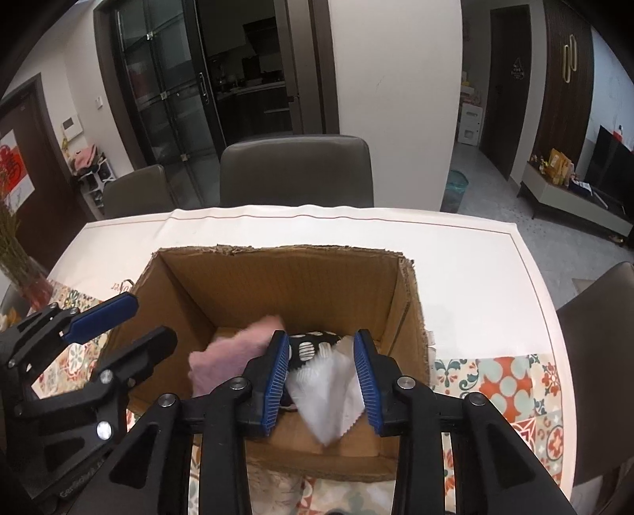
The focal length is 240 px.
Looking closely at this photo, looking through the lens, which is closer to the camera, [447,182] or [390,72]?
[390,72]

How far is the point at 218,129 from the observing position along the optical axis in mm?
1212

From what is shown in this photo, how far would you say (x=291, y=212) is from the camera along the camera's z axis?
471 millimetres

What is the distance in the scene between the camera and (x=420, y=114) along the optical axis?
0.920 m

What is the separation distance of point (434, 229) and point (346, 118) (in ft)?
3.001

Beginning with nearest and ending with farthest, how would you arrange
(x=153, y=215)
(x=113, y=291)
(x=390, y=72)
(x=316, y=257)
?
(x=316, y=257) → (x=113, y=291) → (x=153, y=215) → (x=390, y=72)

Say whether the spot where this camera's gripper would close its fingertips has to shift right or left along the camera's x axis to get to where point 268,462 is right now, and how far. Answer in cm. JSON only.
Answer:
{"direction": "left", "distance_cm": 2.7}

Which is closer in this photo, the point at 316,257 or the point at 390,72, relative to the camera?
the point at 316,257

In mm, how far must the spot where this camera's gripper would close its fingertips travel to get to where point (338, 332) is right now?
145

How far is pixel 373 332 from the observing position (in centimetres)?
26.1

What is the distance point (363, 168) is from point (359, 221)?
13.6 cm

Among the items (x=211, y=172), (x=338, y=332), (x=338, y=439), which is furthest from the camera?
(x=211, y=172)

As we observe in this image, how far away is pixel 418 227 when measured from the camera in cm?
41.7

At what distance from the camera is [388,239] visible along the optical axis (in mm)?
401

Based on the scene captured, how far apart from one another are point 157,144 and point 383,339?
1.951m

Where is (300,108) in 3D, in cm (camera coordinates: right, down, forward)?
(-11.8, -97.7, 120.9)

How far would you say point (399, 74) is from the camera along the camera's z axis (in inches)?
31.05

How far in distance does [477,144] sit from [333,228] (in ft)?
11.061

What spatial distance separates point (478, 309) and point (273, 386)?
1.066 feet

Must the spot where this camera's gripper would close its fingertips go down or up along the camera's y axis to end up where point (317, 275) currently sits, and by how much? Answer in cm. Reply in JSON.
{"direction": "up", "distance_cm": 3.4}

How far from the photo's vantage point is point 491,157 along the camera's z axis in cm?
220.1

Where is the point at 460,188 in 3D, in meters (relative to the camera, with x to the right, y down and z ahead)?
(0.933, -0.567, 1.375)

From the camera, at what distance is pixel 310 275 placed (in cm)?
20.0

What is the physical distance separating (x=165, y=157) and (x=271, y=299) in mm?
1852

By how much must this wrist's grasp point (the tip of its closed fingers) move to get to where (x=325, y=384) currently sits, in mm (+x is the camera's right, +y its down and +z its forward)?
(3, 59, 65)

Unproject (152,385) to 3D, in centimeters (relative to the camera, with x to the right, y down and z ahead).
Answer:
(-16.7, 11.2, 18.1)

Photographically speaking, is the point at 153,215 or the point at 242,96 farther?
the point at 242,96
